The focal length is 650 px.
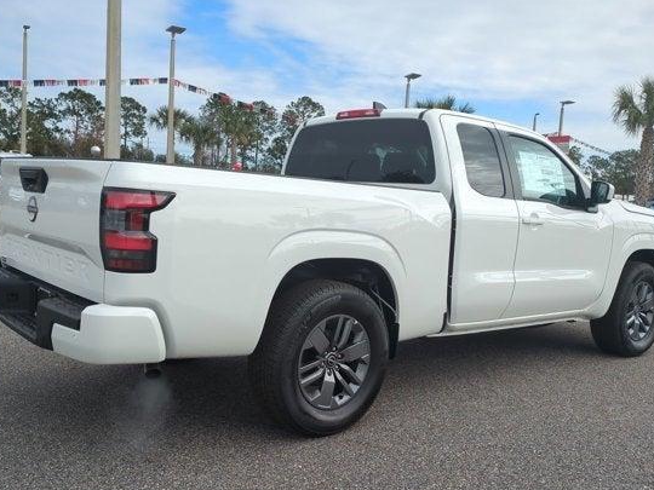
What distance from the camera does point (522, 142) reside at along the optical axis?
15.6 feet

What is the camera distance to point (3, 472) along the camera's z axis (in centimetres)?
288

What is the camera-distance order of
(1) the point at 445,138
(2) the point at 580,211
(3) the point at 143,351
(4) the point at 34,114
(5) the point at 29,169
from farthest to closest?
(4) the point at 34,114 > (2) the point at 580,211 > (1) the point at 445,138 > (5) the point at 29,169 > (3) the point at 143,351

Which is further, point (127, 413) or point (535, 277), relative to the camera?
point (535, 277)

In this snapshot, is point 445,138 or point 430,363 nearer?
point 445,138

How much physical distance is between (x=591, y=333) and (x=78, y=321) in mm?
4761

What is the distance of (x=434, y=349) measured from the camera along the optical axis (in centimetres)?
557

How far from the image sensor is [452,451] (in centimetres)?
335

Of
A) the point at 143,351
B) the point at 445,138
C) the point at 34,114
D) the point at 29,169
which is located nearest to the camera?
the point at 143,351

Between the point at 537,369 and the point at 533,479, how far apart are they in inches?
81.6

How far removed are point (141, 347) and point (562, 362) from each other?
374cm

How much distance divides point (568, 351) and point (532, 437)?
2306 millimetres

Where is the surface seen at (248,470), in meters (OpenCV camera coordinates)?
(-0.37, 1.06, 3.04)

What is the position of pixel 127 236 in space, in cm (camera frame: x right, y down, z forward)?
(-84, -4, 272)

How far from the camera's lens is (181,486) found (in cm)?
284

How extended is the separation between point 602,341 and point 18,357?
183 inches

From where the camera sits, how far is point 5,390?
3950mm

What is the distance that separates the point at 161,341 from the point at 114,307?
0.25 m

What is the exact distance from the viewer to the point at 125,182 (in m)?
2.70

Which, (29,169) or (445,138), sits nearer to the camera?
(29,169)

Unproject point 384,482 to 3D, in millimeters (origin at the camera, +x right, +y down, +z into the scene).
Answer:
(264, 1091, 2972)

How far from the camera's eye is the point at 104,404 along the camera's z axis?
377 centimetres

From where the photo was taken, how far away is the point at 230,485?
9.43ft
